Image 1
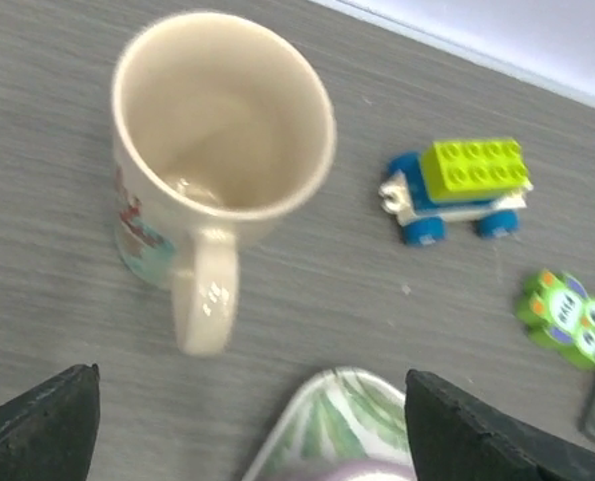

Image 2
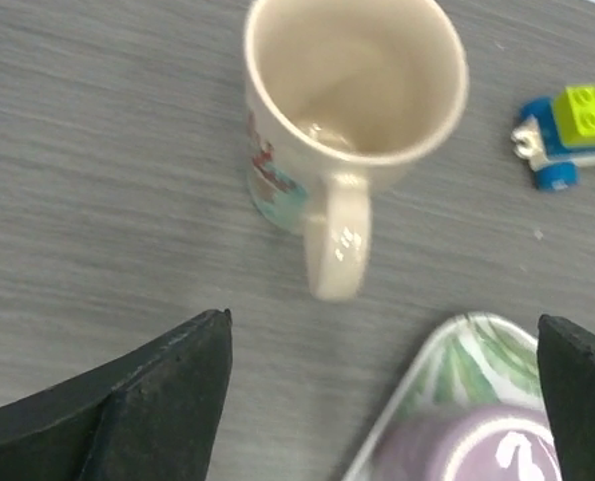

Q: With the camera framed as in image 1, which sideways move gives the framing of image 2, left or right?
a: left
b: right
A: a
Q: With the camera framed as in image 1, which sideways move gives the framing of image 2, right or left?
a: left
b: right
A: a
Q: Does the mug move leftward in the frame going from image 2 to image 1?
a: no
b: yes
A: b
